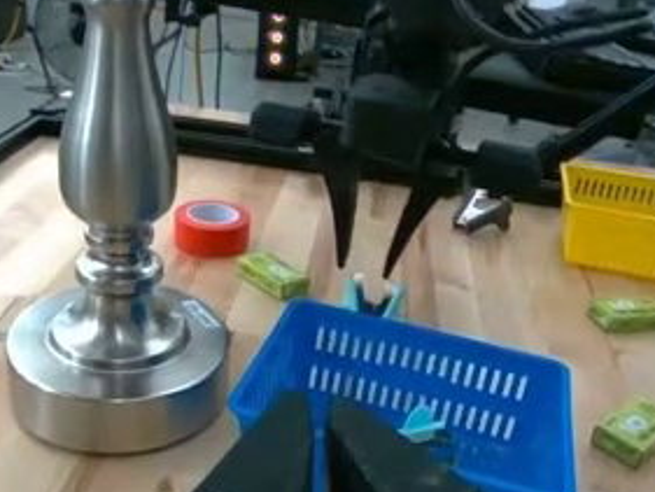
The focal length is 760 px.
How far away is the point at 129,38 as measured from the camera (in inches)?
13.39

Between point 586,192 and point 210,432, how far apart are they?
489mm

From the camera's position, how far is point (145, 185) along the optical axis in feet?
1.175

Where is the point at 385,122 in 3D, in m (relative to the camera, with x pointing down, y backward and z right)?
(-0.069, -0.435, 0.031)

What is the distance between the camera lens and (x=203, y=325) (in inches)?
16.92

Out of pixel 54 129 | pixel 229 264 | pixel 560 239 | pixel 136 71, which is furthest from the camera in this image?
pixel 54 129

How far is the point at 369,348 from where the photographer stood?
1.412 feet

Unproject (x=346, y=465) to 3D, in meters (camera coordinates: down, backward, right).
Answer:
(0.025, -0.086, 0.002)

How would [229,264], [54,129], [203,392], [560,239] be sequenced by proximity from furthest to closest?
[54,129], [560,239], [229,264], [203,392]

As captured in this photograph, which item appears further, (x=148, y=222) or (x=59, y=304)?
(x=59, y=304)

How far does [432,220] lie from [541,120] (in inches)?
18.35

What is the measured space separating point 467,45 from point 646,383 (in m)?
0.259

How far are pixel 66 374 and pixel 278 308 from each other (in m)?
0.198

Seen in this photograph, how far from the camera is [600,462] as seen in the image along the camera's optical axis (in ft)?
1.401

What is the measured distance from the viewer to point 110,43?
33.8 cm

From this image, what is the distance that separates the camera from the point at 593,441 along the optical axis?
448 mm

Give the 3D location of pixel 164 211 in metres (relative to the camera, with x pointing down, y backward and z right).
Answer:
(-0.017, -0.374, -0.083)

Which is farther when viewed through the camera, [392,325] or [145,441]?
[392,325]

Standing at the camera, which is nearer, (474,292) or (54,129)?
(474,292)

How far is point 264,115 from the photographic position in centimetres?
50.1

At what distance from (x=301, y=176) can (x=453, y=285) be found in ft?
0.795

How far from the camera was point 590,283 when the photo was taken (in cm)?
64.5

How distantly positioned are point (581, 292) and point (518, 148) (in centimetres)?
19.7
